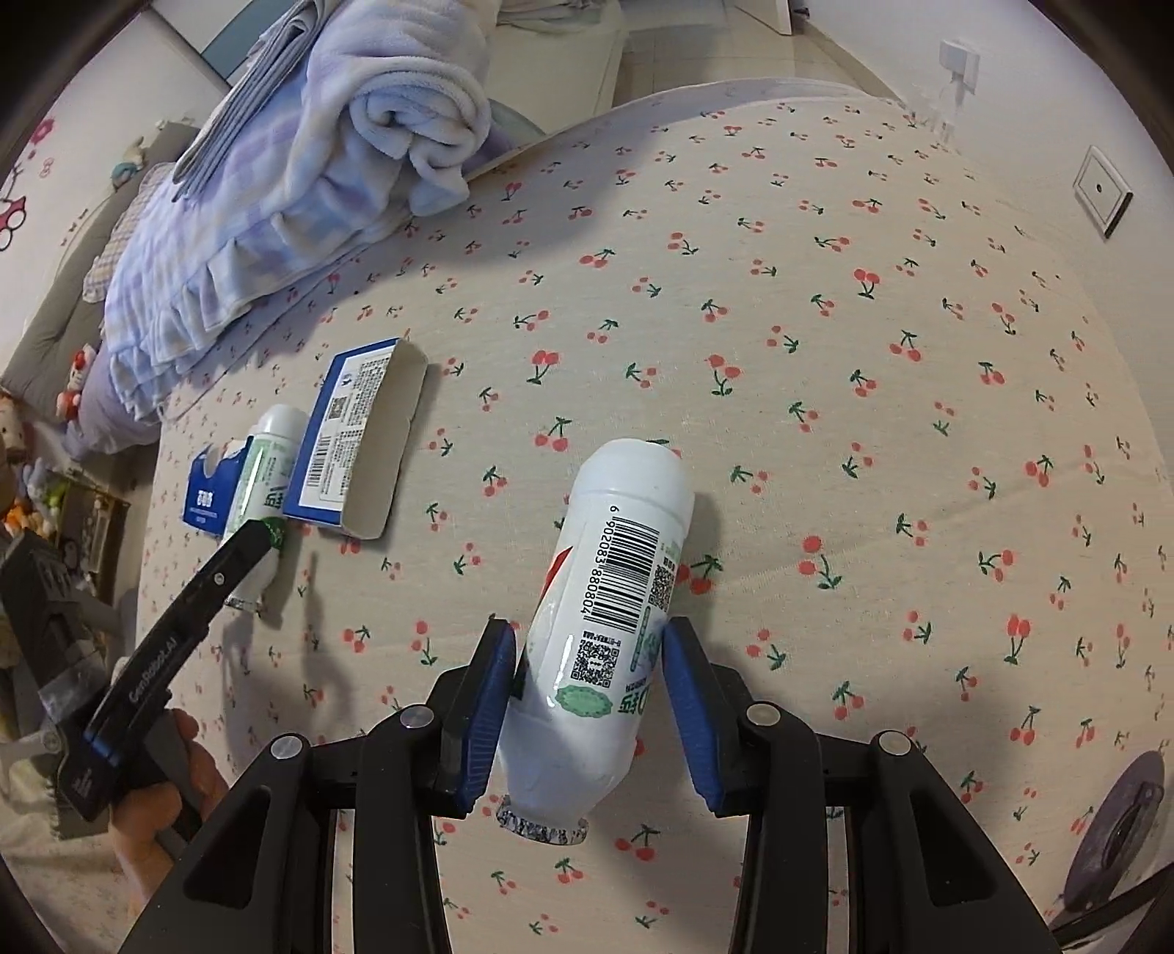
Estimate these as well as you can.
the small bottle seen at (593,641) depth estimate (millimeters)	103
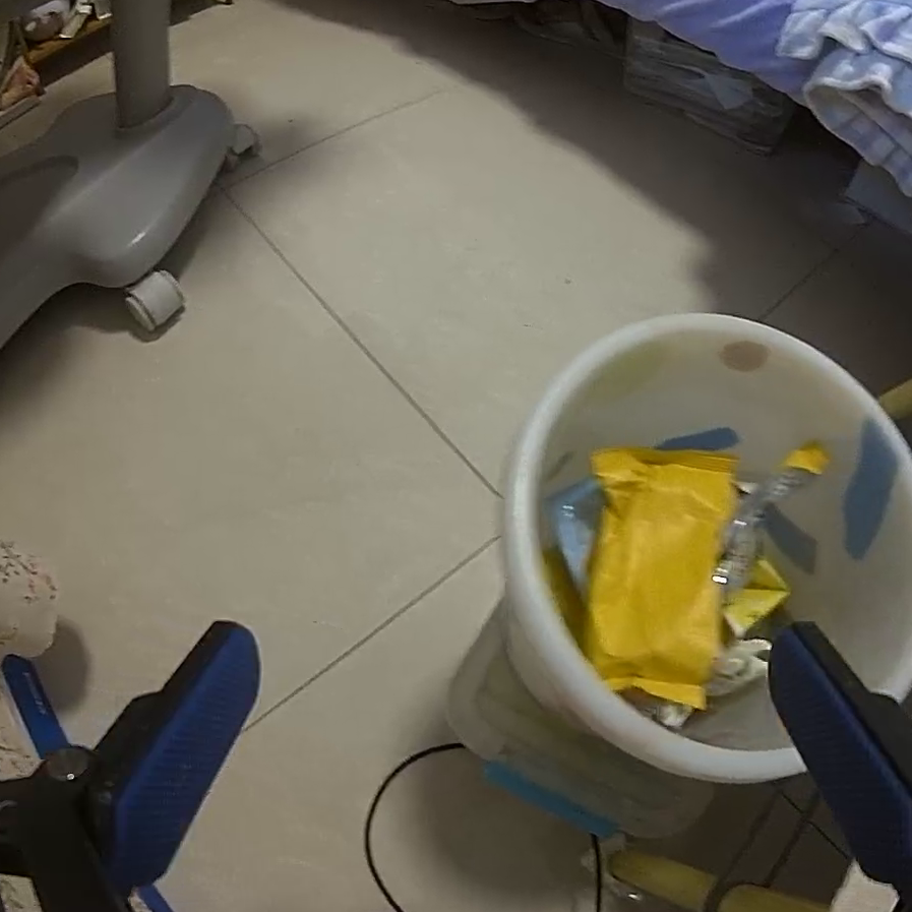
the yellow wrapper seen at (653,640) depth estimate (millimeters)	249
